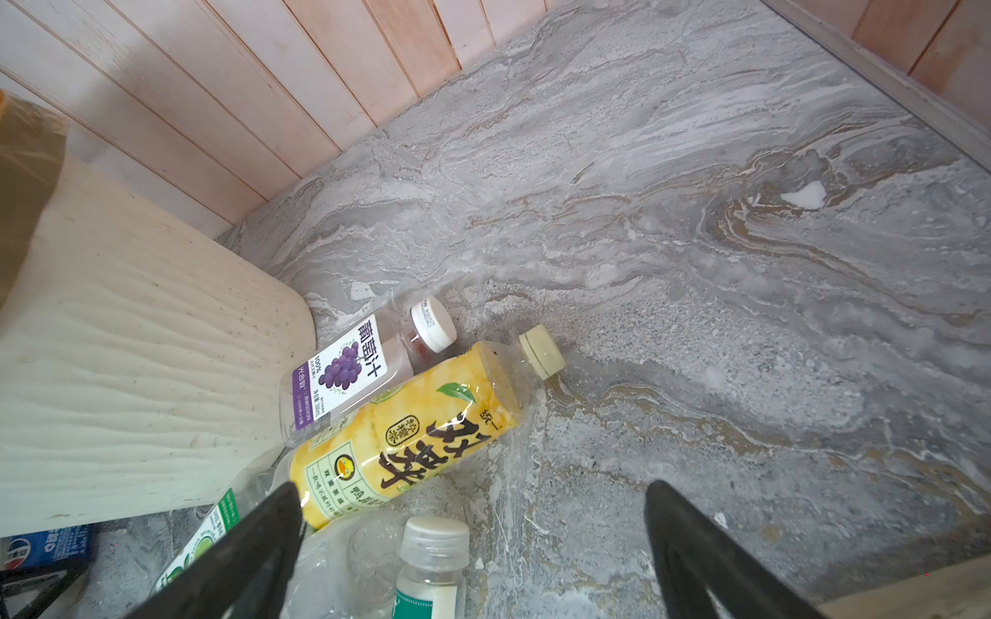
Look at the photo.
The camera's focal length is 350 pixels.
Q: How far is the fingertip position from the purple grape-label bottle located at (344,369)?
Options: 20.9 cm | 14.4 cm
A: 20.9 cm
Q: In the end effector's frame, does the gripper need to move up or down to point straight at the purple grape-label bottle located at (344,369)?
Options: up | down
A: down
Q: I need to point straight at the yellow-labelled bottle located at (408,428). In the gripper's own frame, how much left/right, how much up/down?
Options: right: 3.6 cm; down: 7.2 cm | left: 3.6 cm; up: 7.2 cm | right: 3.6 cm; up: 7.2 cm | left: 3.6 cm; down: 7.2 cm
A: left: 3.6 cm; down: 7.2 cm
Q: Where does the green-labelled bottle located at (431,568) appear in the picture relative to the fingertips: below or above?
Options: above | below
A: below
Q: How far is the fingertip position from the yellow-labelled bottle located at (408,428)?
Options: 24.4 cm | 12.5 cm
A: 12.5 cm
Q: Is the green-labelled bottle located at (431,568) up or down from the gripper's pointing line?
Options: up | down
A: down
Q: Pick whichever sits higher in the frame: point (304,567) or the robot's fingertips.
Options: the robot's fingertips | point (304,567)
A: the robot's fingertips
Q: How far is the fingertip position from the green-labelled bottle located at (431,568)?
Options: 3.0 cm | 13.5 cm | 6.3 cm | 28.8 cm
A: 13.5 cm
